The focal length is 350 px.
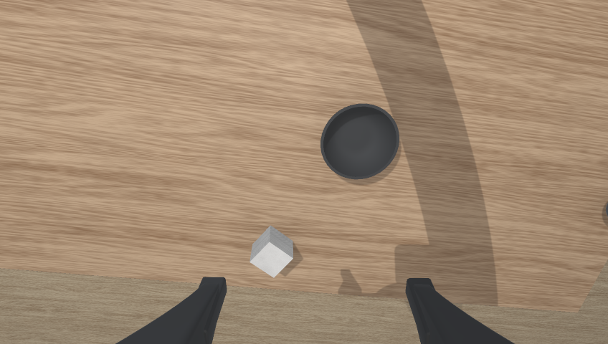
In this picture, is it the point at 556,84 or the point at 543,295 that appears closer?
the point at 556,84

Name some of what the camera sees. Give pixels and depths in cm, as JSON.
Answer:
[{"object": "bowl", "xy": [359, 141], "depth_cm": 38.5}, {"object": "block", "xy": [272, 251], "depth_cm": 39.8}]

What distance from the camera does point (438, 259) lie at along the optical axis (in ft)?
1.499

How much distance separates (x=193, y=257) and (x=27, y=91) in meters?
0.250

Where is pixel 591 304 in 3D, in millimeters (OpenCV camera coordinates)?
(1394, 645, 1697)

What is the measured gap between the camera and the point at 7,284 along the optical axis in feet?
4.894

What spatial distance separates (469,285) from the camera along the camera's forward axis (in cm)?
47.6

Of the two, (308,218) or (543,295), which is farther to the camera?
(543,295)

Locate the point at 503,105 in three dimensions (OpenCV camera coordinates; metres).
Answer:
(0.218, -0.072, 0.381)

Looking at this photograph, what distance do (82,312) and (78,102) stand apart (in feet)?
5.226

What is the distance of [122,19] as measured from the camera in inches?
13.03

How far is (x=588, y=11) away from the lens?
0.348 metres

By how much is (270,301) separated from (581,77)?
147.4cm

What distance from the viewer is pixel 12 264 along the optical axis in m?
0.429

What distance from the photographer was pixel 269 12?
0.335 m

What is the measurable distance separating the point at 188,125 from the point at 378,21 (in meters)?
0.220

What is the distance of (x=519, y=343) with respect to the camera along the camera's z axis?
1.777 m

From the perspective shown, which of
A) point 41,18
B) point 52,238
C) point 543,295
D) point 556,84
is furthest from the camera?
point 543,295
